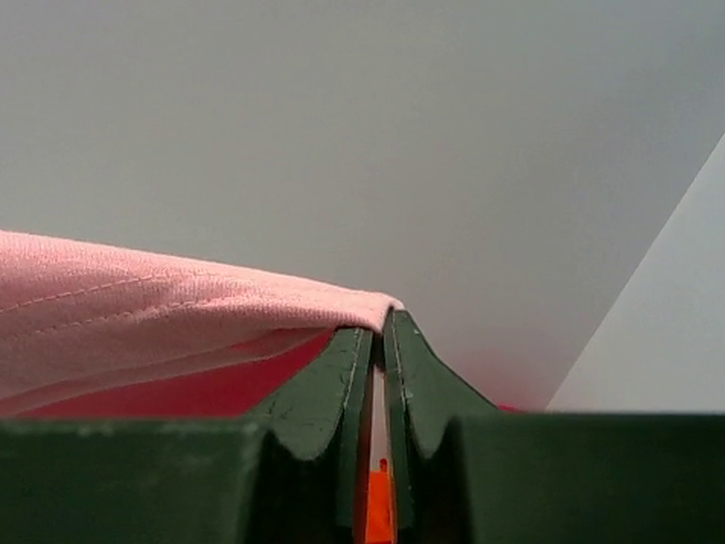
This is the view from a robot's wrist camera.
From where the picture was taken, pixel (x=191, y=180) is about 87.2 cm away.
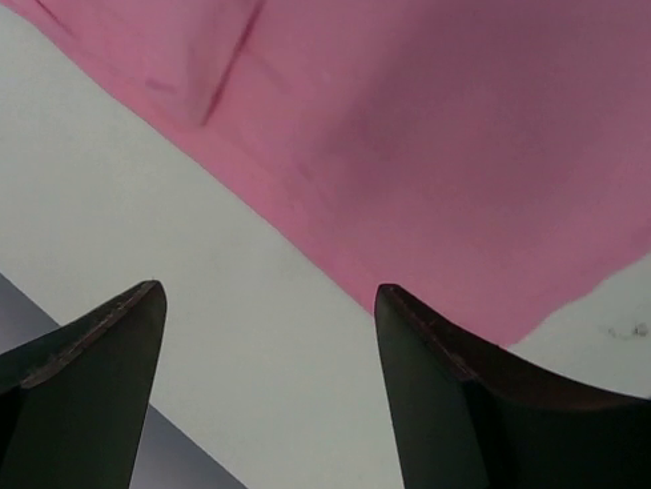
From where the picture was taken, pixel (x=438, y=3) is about 21.2 cm away.
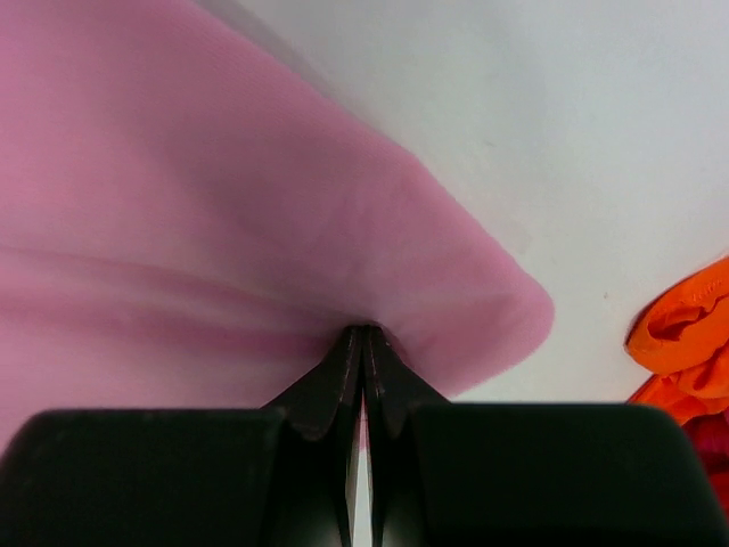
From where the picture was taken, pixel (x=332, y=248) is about 12.5 cm away.
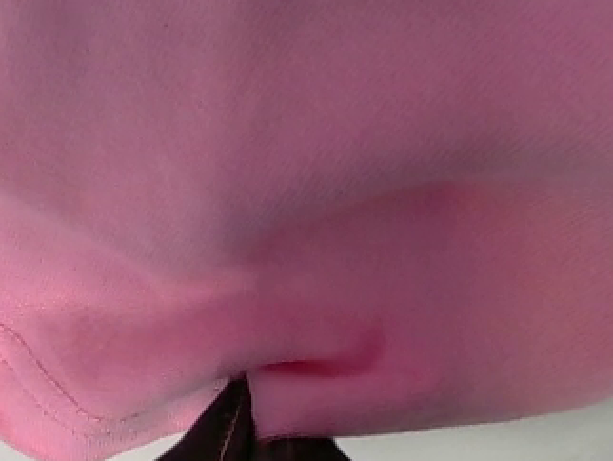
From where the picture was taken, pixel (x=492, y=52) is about 8.5 cm away.
